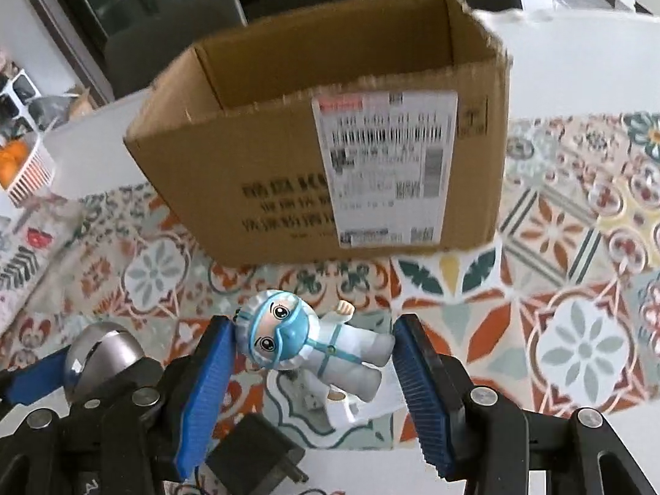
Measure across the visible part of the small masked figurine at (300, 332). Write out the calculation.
Physical size: about 5.1 cm
Endpoints: (236, 312), (387, 361)
Size in the image = sqrt((387 - 236)^2 + (361 - 312)^2) = 159 px
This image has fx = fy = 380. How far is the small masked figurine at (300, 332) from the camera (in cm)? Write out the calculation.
Distance = focal length * physical size / size in the image = 380 * 5.1 / 159 = 12.2 cm
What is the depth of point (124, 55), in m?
0.700
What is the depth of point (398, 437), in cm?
21.0
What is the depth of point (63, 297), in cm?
38.0
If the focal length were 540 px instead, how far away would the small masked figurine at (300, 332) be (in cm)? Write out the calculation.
Distance = focal length * physical size / size in the image = 540 * 5.1 / 159 = 17.3 cm
